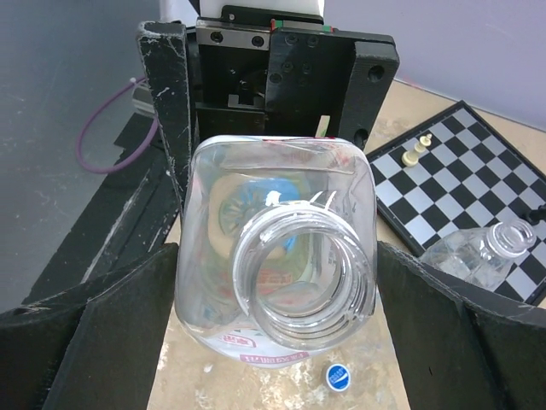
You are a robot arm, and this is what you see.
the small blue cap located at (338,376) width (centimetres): 2.8
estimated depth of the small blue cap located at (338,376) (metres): 0.379
